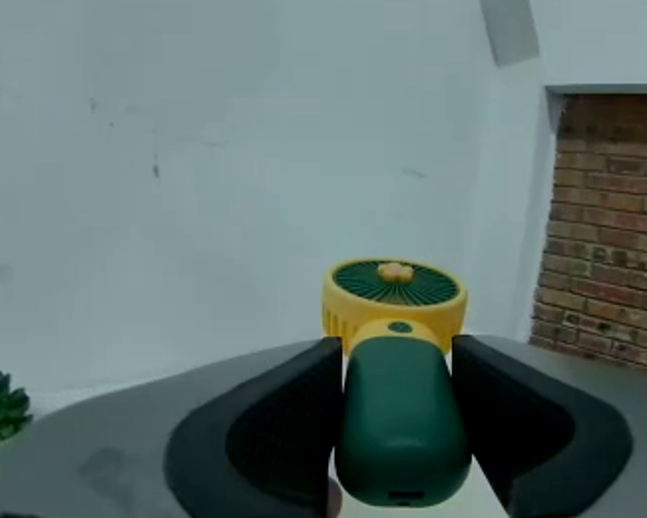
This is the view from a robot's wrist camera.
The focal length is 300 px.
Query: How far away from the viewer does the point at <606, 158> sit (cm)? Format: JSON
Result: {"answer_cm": 62.1}
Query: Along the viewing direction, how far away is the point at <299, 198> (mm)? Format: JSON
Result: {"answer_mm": 428}
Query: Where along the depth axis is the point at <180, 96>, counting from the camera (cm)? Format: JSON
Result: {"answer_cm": 29.5}
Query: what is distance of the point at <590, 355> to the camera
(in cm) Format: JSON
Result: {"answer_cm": 73.1}
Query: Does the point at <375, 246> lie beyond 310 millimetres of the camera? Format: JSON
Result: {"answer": true}
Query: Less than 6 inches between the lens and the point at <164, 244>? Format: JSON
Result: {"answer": false}
